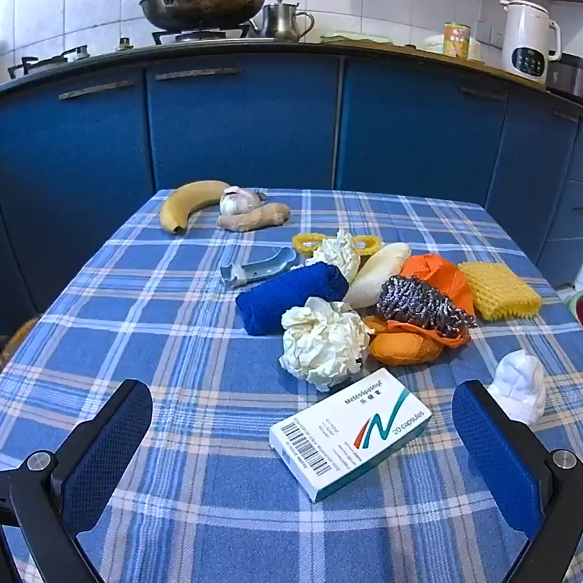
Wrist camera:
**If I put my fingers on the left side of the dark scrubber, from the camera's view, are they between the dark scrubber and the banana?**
yes

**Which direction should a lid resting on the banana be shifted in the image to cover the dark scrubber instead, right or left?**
right

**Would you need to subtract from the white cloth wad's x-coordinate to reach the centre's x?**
yes

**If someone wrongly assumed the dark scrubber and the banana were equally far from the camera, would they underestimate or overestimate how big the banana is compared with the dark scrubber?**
underestimate

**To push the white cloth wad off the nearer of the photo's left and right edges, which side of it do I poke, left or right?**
left

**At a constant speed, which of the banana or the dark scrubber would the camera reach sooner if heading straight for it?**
the dark scrubber

